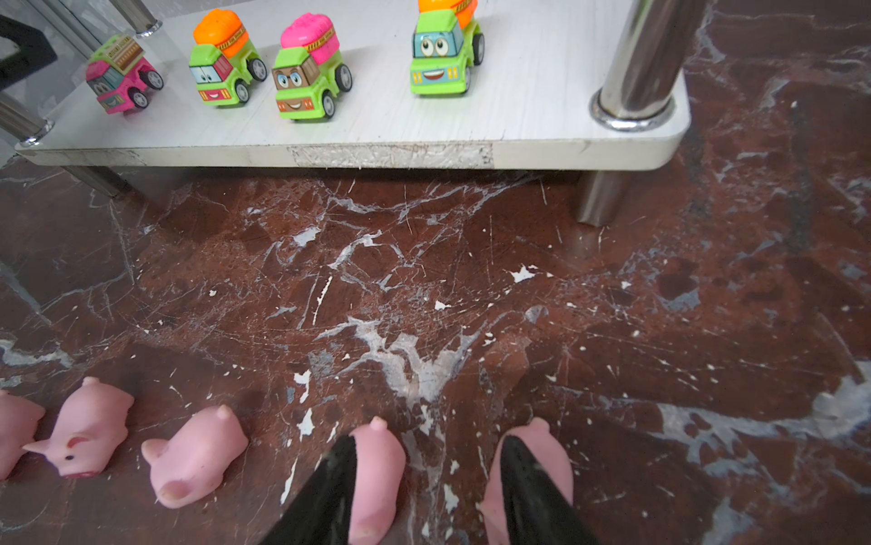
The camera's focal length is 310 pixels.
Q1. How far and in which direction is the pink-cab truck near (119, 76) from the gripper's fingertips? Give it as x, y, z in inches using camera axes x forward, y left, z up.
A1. [5.4, 9.0, 7.5]

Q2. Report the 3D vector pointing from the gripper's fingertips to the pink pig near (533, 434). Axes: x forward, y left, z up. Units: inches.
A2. [1.0, -1.7, -0.3]

